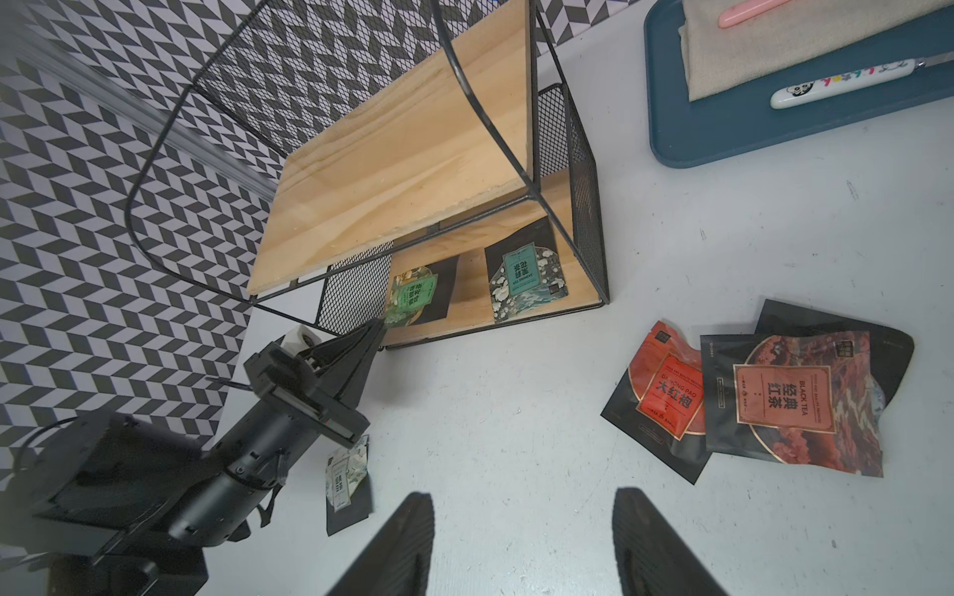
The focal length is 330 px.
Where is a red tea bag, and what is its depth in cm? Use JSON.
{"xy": [665, 396], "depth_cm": 25.2}
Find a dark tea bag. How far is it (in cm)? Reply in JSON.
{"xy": [825, 322], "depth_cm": 22.4}
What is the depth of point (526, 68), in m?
0.196
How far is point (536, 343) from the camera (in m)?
0.322
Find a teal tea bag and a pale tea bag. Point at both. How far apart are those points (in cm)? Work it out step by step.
Teal tea bag: at (525, 276), depth ≈ 33.2 cm
Pale tea bag: at (346, 472), depth ≈ 38.3 cm
Difference across the image ≈ 28.8 cm
Depth difference = 38.3 - 33.2 = 5.1 cm
Distance = √(difference across the image² + depth difference²) = √(28.8² + 5.1²) = 29.2 cm
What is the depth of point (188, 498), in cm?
25.4
